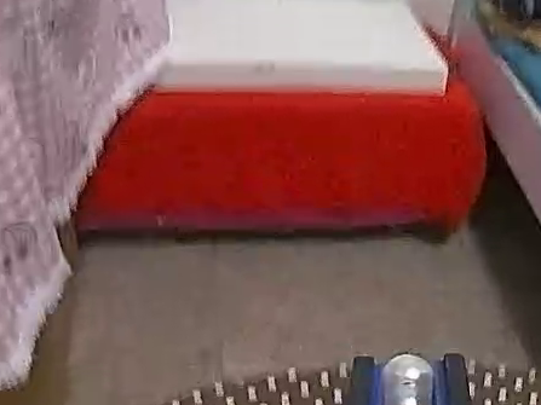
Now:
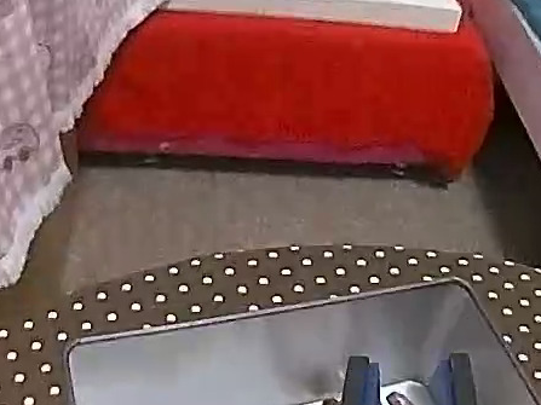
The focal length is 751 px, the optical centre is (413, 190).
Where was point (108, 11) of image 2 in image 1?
[96, 96]
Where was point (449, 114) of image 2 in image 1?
[443, 172]
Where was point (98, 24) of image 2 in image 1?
[87, 111]
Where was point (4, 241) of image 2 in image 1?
[9, 340]
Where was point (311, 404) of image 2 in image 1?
out of view
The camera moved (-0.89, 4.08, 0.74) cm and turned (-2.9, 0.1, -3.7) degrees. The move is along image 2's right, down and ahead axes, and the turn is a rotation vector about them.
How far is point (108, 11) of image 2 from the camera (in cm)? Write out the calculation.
In image 1: (96, 96)
Lens distortion: too large to triangulate
Depth ≈ 104.6 cm
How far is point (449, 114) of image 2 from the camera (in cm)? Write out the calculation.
In image 1: (443, 172)
Lens distortion: small
With the camera's turn undone = (443, 172) rotated by (2.9, -0.1, 3.7) degrees = (444, 136)
Disparity in y = 136 − 114 = 22 px
Pixels from centre = 136 − 190 = -54 px
Depth = (focal length × move down − pixels from centre × move ahead) ÷ disparity = (751 × 4.08 − (-54) × 0.74) ÷ 22 = (3064.08 − (-39.96)) ÷ 22 = 3104.04 ÷ 22 = 141.1 cm
